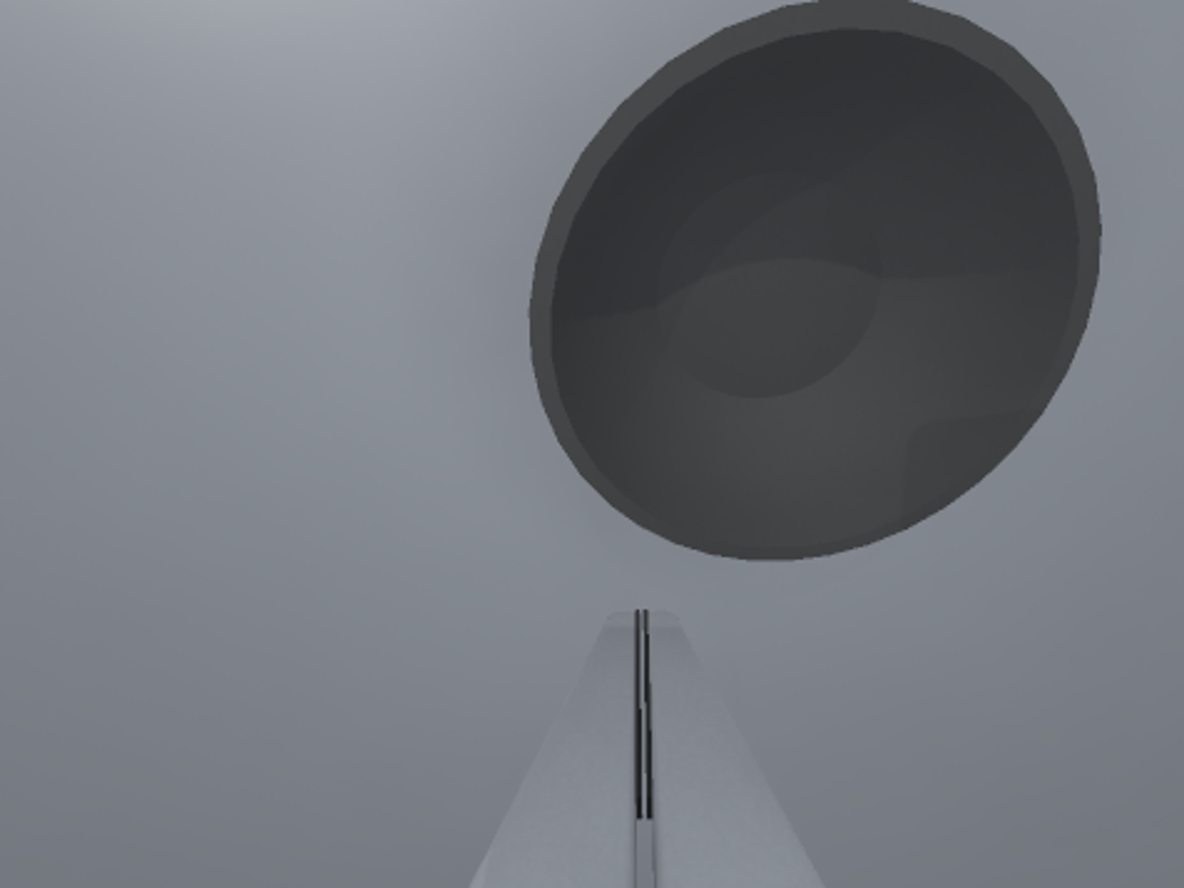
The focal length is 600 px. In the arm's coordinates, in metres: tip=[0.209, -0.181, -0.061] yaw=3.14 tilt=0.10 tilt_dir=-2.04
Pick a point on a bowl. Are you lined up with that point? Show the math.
Bowl: pixel (814, 279)
Going straight down, the gripper lands at: (634, 522)
Gap right in the picture ≈ 0.034 m
Gap up in the picture ≈ 0.056 m
Picture right, in the arm's axes = (cos(yaw), sin(yaw)) = (cos(3.14), sin(3.14)) = (-1.000, 0.002)
Picture up, in the arm's axes = (-sin(yaw), cos(yaw)) = (-0.002, -1.000)
Move = gap right × picture right + gap up × picture up = 0.034 × (-1.000, 0.002) + 0.056 × (-0.002, -1.000) = (-0.034, -0.056) m
Target = tip + move = (0.209, -0.181) + (-0.034, -0.056) = (0.175, -0.237) m
Distance to move = √((-0.034)² + (-0.056)²) = 0.066 m
Lined up (within 0.02 m)? 0.066 ≥ 0.02, so no
